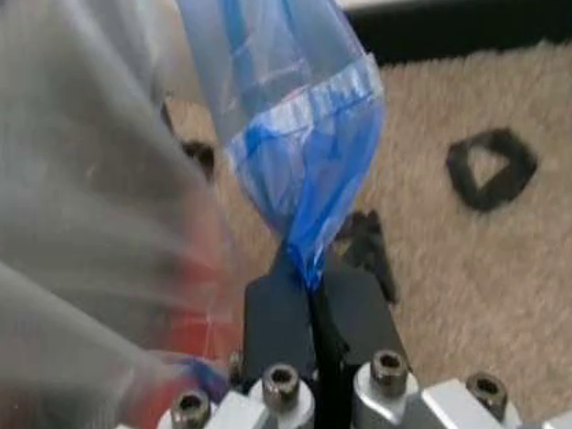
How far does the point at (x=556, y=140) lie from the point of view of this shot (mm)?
Close to 370 mm.
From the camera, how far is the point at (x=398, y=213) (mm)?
Maybe 366 mm.
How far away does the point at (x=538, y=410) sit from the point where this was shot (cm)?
Somewhere near 26.5 cm.
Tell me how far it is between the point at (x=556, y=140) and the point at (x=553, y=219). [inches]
About 2.5 in.
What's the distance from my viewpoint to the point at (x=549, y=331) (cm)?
About 29.2 cm.
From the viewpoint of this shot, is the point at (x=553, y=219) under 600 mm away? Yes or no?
Yes.
